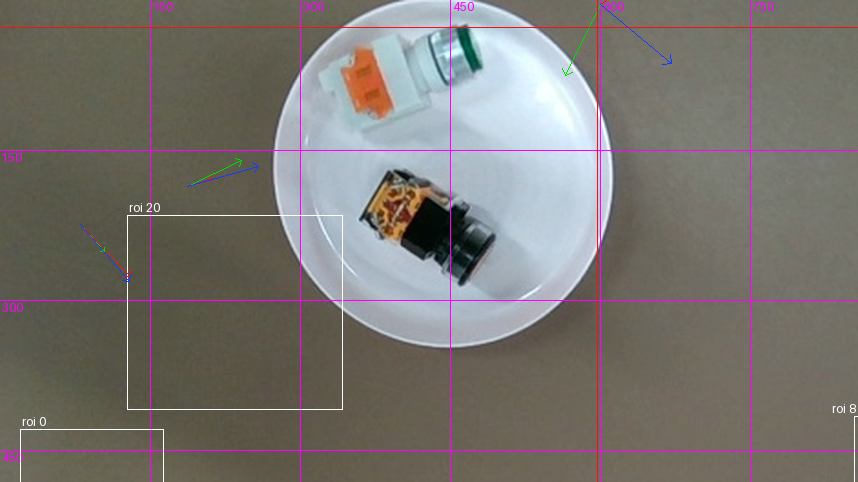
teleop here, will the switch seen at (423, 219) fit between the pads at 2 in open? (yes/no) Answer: Yes
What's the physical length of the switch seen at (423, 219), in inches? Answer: 2.6 in
